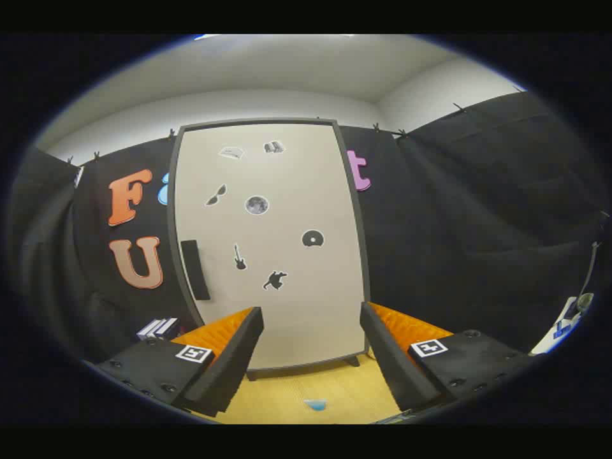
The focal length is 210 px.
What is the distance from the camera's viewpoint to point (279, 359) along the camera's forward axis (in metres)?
0.404

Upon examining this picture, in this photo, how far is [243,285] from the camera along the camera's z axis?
0.364m

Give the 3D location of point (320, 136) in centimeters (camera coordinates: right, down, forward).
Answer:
(3.1, -23.7, 42.1)

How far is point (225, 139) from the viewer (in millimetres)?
368

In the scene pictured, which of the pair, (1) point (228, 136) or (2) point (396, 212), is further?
(2) point (396, 212)

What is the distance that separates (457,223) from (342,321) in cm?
84.8

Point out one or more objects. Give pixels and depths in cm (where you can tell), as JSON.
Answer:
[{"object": "cabinet", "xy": [271, 245], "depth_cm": 38.0}, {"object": "yellow wooden table", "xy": [335, 395]}, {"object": "white wall", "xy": [278, 104]}, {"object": "dark handle", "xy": [195, 269], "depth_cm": 31.9}]

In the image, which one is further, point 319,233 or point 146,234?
point 146,234

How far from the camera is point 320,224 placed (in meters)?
0.403

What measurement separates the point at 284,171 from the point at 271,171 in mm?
25

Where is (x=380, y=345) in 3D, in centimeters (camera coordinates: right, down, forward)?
(4.3, 7.5, 9.7)

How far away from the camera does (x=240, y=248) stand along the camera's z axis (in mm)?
364

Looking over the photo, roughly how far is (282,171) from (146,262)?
792 mm

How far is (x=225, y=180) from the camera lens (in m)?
0.363

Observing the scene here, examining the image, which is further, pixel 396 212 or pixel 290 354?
pixel 396 212

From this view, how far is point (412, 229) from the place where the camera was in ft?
3.514

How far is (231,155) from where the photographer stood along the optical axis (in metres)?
0.369

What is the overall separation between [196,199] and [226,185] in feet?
0.210
